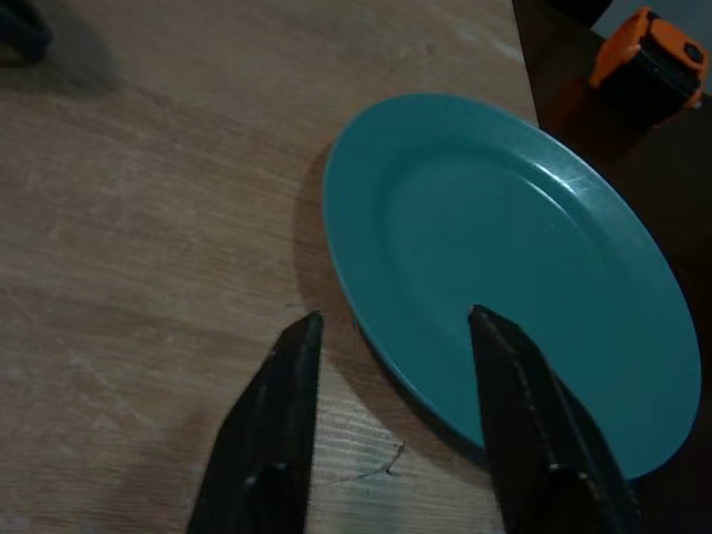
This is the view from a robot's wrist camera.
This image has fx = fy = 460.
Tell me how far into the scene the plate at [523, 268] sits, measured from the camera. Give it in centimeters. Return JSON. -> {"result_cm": 23}
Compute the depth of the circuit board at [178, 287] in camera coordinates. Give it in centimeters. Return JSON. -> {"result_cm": null}
